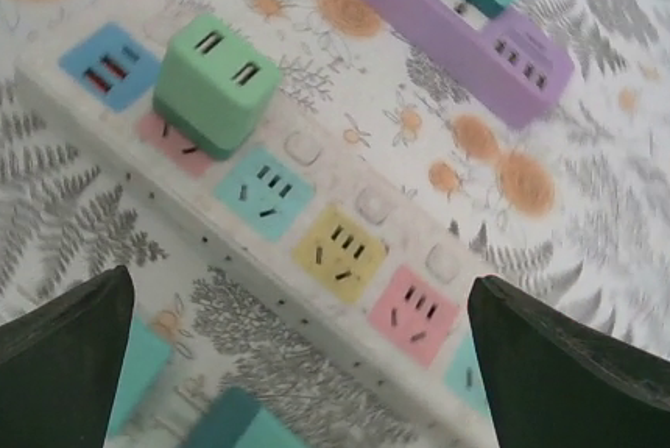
Query: For a grab at the centre of this view, which way would the grab be too far relative to the purple strip at column 455, row 21, left or right?
Result: Left
Query: Explaining to a person looking back at the camera: is the purple strip at column 455, row 21 on their right or left relative to the light green plug at column 217, row 83?
Result: Left
Query: Looking through the camera, which side of the white socket strip at column 354, row 175 does the light green plug at column 217, row 83 not sit on, right or left?
Result: Right
